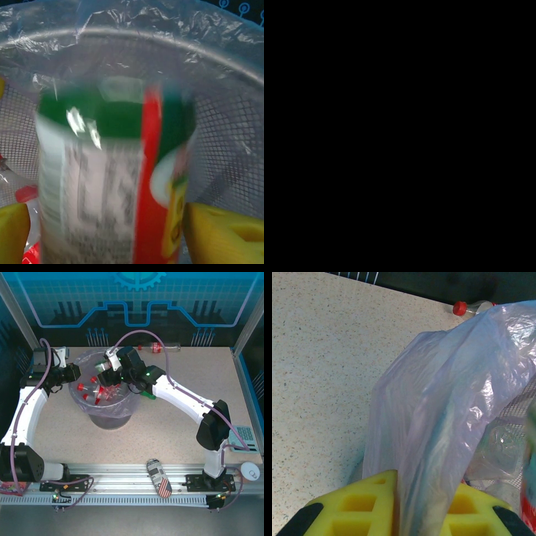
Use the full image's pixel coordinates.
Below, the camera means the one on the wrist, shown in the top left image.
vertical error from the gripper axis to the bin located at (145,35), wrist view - 69 mm up
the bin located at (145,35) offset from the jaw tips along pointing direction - 47 mm
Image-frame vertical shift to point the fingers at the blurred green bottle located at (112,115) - up
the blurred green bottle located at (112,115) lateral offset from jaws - 2 mm to the right
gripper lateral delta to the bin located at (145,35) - 20 mm to the right
